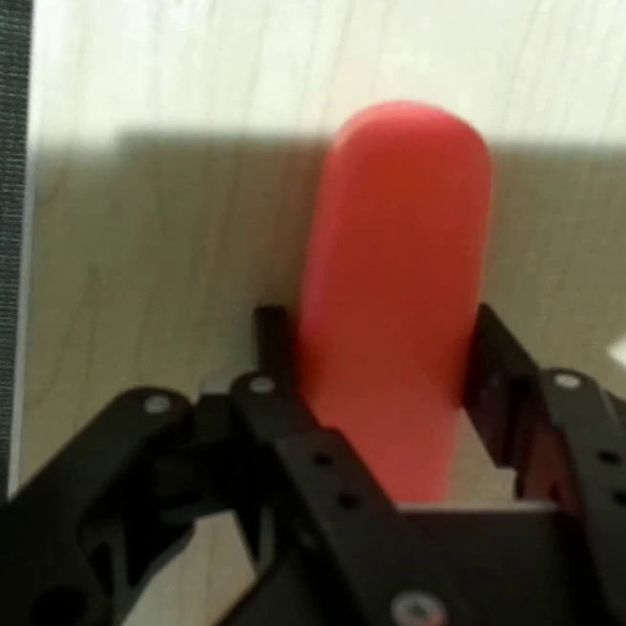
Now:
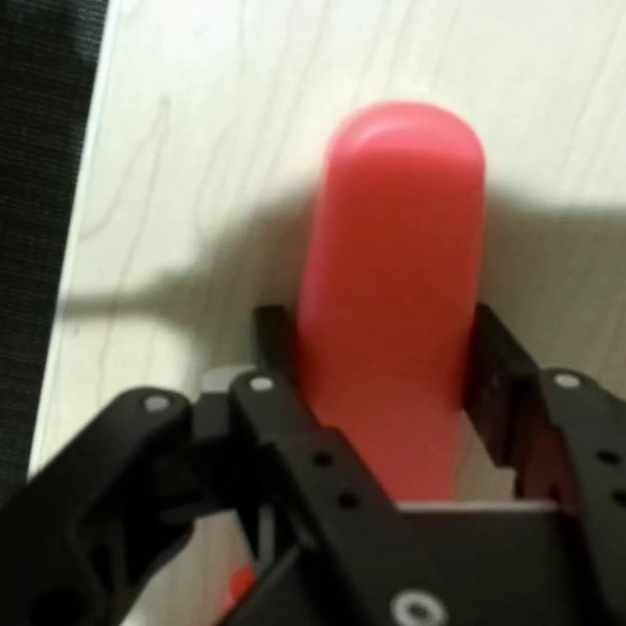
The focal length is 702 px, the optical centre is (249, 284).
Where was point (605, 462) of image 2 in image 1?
on the gripper
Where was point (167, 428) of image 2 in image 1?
on the gripper
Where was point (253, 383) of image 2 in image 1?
on the gripper
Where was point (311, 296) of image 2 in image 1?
moved
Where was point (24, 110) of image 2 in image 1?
out of view
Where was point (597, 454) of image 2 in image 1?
on the gripper
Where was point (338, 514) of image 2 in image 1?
on the gripper
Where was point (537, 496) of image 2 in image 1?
on the gripper
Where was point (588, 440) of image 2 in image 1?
on the gripper
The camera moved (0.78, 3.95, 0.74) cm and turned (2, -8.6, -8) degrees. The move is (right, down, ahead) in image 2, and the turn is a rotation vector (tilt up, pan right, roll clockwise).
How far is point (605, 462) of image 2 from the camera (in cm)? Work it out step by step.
Same point in image 1: it moves with the camera, so can't triangulate
Depth: about 9.6 cm
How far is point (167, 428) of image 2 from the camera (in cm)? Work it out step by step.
Same point in image 1: it moves with the camera, so can't triangulate
Depth: about 11.2 cm
